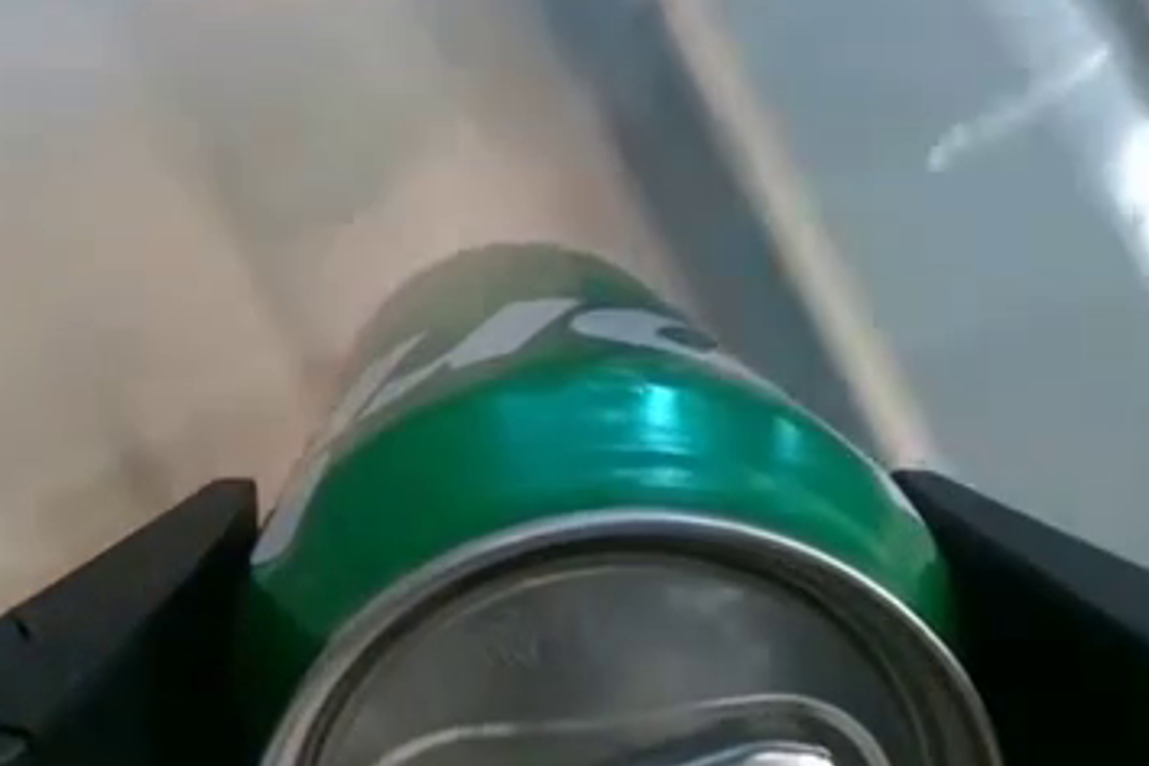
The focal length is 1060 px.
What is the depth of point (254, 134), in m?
0.24
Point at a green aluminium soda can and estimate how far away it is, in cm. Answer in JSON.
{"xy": [611, 709], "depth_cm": 7.5}
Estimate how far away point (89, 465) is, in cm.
22.0
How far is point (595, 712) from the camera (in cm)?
7.5
